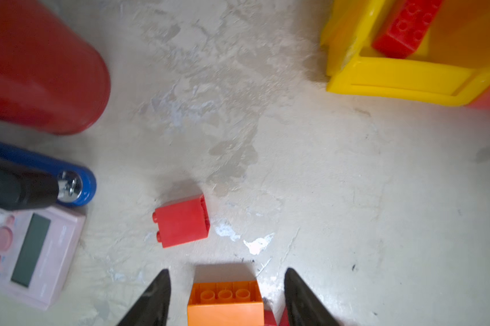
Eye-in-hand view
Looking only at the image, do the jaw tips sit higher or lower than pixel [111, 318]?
The jaw tips are higher in the image.

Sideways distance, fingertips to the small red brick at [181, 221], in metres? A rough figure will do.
About 0.04m to the left, I think.

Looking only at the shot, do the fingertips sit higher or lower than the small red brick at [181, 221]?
In the shot, the fingertips appear lower than the small red brick at [181, 221].

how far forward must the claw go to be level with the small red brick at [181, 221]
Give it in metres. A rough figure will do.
That'd be 0.06m.

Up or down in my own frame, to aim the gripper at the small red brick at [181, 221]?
Move the gripper down.

